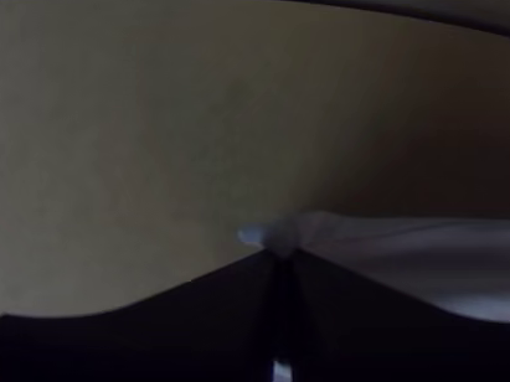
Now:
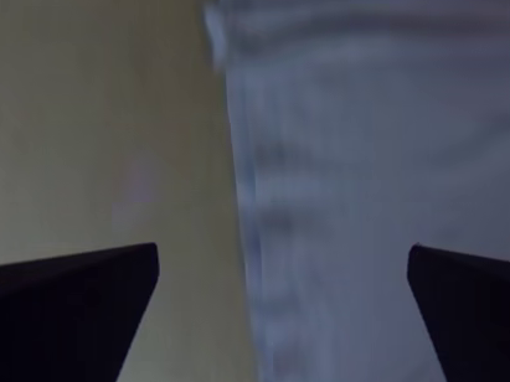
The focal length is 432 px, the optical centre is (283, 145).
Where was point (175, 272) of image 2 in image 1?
out of view
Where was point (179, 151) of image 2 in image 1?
out of view
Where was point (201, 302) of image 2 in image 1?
out of view
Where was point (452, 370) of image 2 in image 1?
on the gripper
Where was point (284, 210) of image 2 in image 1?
out of view
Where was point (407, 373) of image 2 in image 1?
out of view
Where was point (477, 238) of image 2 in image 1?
out of view
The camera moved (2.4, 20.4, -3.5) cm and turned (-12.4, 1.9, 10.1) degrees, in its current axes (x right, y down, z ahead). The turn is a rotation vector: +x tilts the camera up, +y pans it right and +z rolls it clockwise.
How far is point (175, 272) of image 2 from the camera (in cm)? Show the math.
In image 1: out of view, so can't triangulate
Depth by eye ~ 24.4 cm
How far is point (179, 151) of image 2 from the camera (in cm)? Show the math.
In image 1: out of view, so can't triangulate
Depth by eye ~ 24.9 cm
